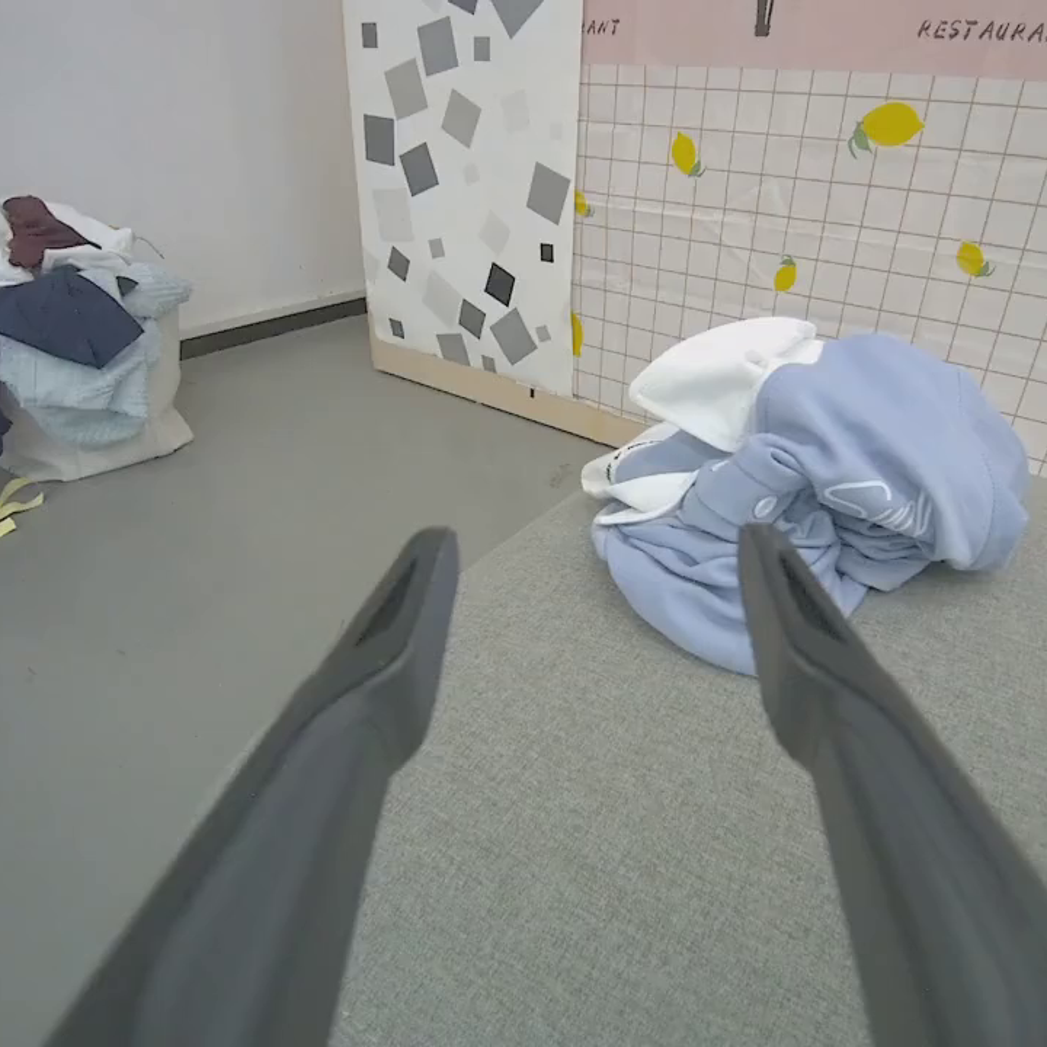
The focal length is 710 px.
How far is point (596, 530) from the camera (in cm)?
37.2
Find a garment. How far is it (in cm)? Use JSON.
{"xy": [841, 441], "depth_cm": 30.5}
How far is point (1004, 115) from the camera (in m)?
0.790
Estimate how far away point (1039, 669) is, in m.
0.299
